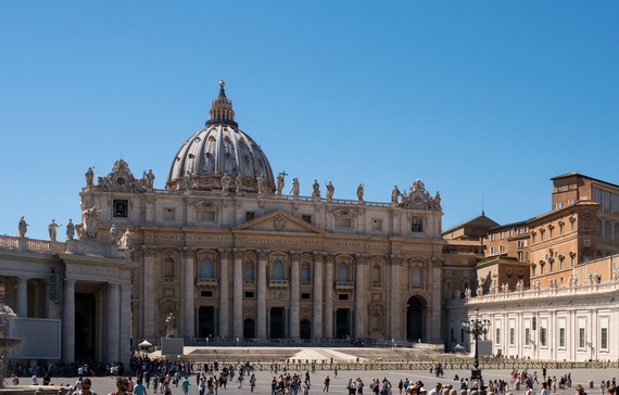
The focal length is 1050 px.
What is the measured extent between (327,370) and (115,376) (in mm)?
16917

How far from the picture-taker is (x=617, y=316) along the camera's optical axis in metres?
62.8

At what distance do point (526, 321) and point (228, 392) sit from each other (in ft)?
140

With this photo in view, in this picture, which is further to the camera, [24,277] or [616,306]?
[616,306]

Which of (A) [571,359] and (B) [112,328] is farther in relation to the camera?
(A) [571,359]

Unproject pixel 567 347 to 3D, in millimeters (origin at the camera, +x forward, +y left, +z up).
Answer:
(70097, -17200, -10030)

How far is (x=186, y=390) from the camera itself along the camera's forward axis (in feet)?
121

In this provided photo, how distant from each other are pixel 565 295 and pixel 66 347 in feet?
113

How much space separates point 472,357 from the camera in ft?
247

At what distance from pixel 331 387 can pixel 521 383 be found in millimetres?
8227

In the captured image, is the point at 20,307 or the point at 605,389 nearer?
the point at 605,389

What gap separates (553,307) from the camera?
73075 millimetres

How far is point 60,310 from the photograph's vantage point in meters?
54.1

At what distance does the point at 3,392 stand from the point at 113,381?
55.6ft

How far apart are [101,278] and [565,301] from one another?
106ft

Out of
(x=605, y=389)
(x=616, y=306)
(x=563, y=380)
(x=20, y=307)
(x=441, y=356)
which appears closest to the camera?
(x=605, y=389)

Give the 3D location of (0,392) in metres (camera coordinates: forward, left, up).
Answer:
(26.89, 7.90, -4.99)

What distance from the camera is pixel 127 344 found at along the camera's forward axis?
192 feet

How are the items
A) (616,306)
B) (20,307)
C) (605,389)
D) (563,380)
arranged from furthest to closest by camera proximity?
(616,306)
(20,307)
(563,380)
(605,389)

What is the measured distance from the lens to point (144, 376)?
143 feet

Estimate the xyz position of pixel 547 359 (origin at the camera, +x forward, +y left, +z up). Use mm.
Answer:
(72670, -16479, -11223)

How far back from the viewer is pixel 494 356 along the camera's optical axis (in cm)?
7899

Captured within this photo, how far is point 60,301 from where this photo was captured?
53583 mm
